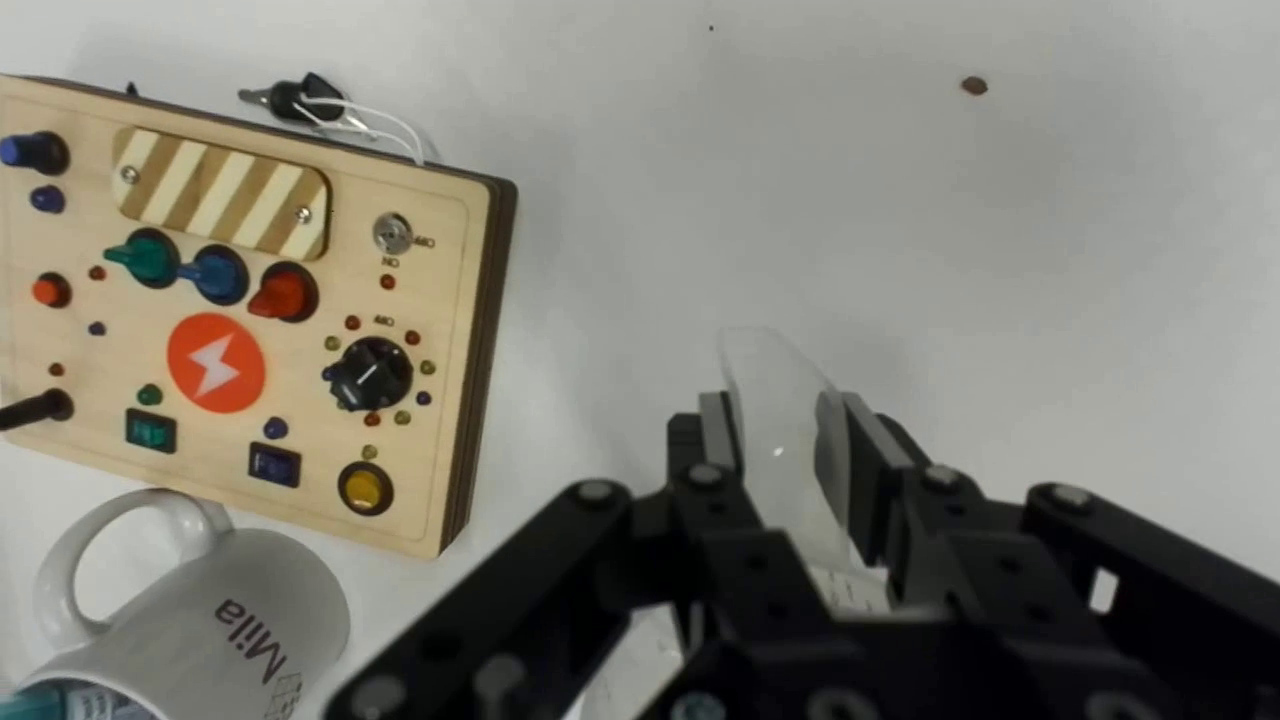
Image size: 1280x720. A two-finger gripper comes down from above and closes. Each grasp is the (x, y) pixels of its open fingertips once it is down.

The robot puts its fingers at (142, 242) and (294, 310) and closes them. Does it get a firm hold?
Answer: No

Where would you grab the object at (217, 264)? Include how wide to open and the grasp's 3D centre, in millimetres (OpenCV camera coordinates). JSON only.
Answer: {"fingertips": [[198, 226], [234, 325]], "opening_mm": 38, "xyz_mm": [-156, -31, 272]}

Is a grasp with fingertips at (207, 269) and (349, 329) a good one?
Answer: No

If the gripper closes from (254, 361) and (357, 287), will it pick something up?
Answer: No

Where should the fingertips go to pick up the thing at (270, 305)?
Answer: [[234, 334], [336, 257]]

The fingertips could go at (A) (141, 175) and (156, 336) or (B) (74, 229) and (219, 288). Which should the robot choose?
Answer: A

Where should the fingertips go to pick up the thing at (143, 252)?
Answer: [[129, 208], [162, 307]]

